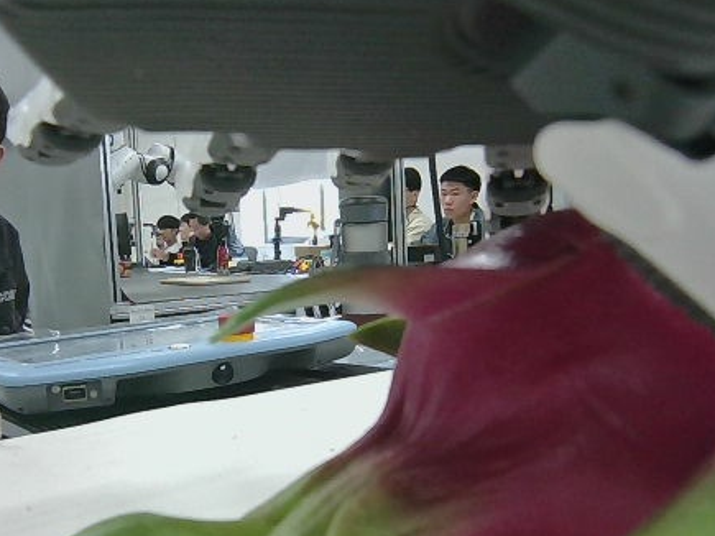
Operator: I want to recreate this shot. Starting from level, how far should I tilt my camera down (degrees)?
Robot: 3
